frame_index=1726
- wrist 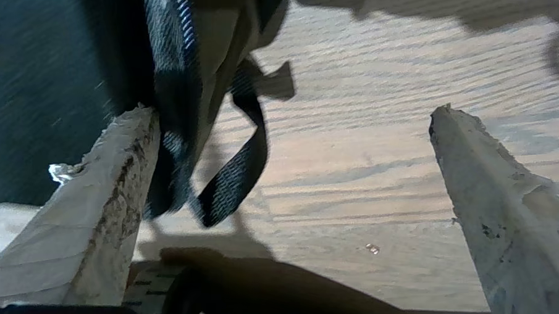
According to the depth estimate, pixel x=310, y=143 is 32.8 centimetres from the camera.
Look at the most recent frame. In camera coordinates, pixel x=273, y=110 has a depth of 30.6 centimetres.
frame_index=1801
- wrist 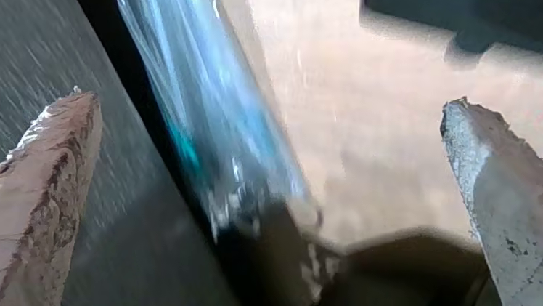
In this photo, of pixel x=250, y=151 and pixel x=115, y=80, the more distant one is pixel x=250, y=151.
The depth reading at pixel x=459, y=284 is 57.4 centimetres.
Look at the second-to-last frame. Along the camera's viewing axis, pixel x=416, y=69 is 26.0 centimetres out.
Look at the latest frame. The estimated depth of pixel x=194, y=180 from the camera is 64.8 centimetres.
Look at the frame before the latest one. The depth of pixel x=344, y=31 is 24.8 centimetres.
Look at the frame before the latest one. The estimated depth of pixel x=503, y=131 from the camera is 28.7 centimetres.
